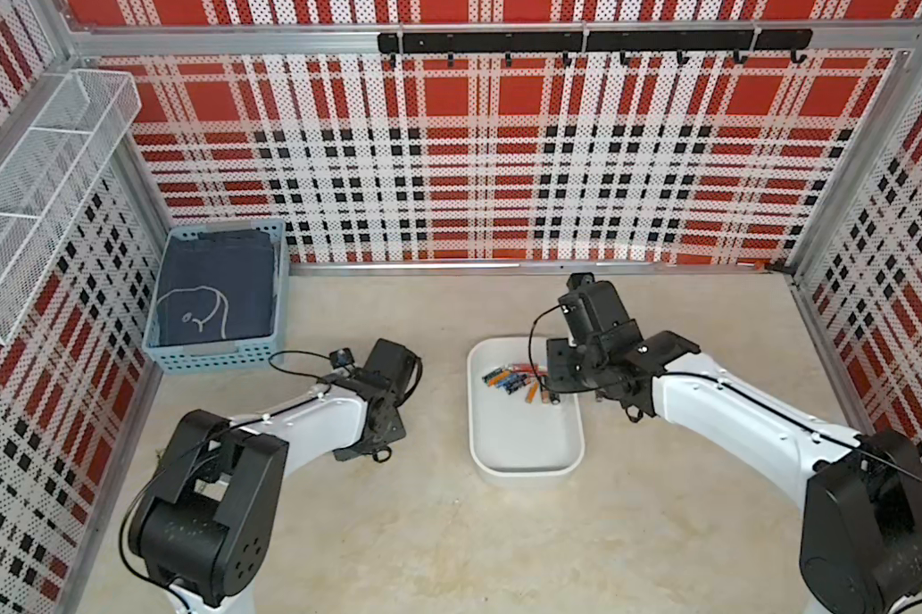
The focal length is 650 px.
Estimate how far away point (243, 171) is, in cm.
112.1
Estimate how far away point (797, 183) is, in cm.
114.4
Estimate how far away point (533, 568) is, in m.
0.88
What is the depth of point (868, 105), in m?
1.02
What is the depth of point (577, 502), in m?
0.95
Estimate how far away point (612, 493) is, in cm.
96.3
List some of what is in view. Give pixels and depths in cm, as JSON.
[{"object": "folded navy blue cloth", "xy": [214, 288], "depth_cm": 109.5}]
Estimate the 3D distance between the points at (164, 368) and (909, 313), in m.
1.17
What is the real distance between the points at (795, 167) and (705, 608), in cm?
73.9
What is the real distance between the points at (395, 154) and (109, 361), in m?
0.57
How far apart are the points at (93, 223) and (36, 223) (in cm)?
33.1
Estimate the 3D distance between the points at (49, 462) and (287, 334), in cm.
40.4
